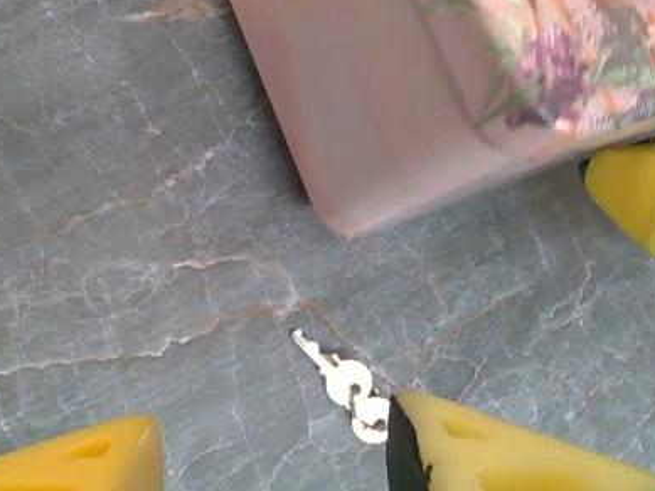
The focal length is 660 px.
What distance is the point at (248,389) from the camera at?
~19.9 cm.

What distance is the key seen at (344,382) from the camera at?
~21.7 cm.

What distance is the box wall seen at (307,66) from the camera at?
~18.5 cm.

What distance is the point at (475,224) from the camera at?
~25.8 cm.

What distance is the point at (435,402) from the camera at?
~9.3 cm.

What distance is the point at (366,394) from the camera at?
~22.0 cm.

